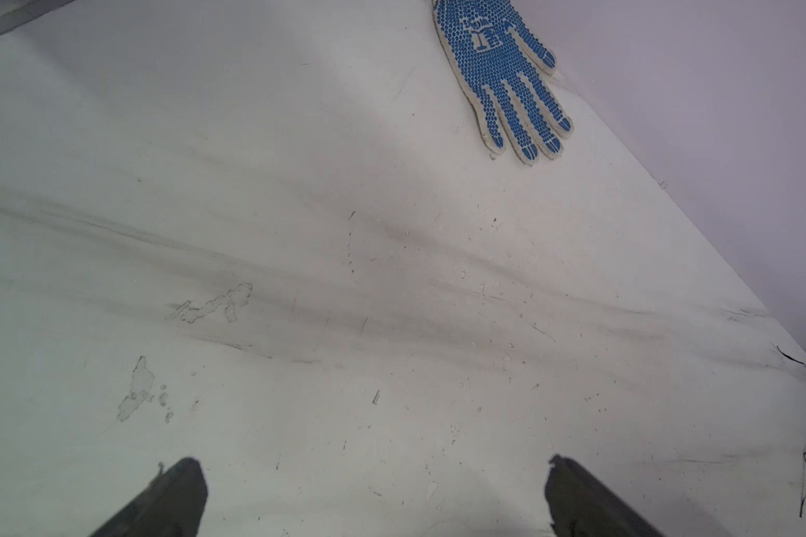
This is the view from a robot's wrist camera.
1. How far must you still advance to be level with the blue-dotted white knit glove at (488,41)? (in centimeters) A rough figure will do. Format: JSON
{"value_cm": 35}
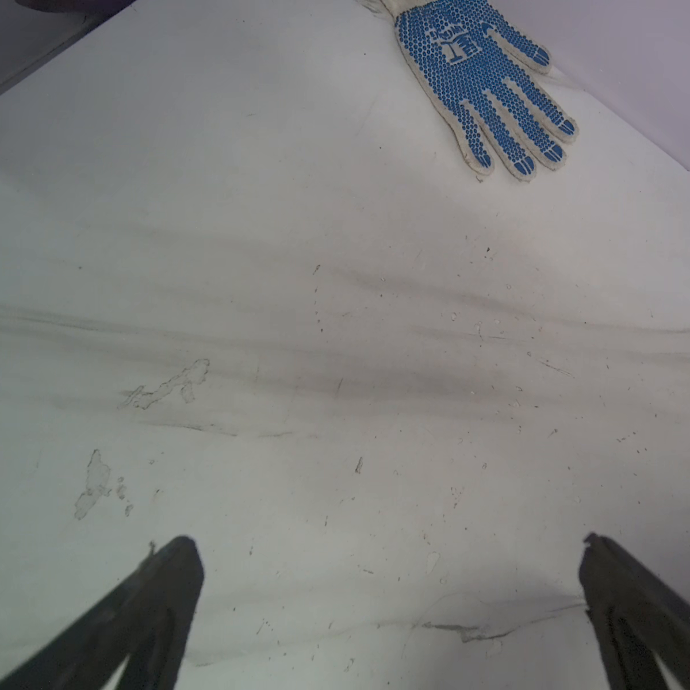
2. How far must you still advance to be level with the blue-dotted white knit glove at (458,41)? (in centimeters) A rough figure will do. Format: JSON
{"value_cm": 35}
